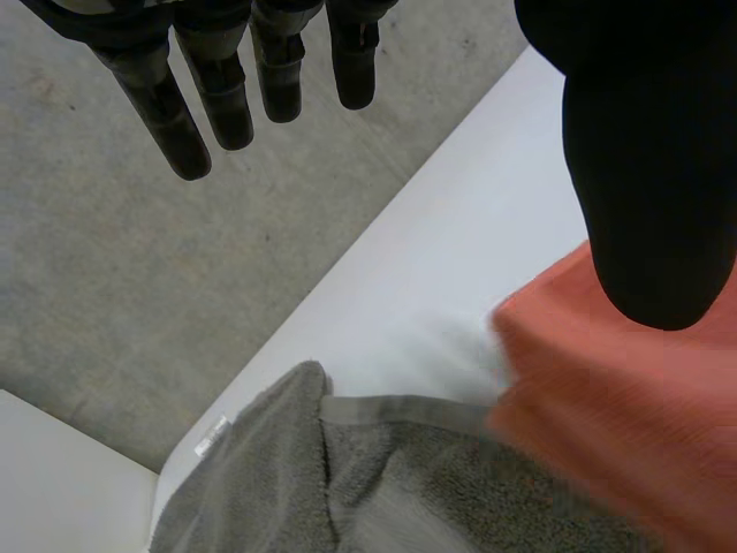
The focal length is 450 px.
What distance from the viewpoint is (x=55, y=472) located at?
0.509 m

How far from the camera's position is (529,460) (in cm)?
21.8

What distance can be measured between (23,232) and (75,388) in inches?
8.32

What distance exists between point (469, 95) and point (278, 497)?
627 mm

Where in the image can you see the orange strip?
[610, 380]

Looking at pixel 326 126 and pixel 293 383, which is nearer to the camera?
pixel 293 383

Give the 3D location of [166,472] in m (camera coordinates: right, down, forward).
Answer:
(-0.276, 0.262, 0.610)

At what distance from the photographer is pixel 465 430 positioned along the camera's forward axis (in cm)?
25.7

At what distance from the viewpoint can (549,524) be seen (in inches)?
7.42

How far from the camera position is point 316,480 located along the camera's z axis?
282mm

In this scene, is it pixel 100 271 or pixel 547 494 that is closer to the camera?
pixel 547 494

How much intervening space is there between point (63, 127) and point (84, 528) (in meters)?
0.455

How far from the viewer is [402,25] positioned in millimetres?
645

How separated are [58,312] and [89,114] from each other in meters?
0.250

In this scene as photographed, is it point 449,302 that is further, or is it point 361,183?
point 361,183

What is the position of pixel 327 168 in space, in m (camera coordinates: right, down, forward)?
(-0.060, -0.161, 0.650)

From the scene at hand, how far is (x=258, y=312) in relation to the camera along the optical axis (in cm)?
65.7

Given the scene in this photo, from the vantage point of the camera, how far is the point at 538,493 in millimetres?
202
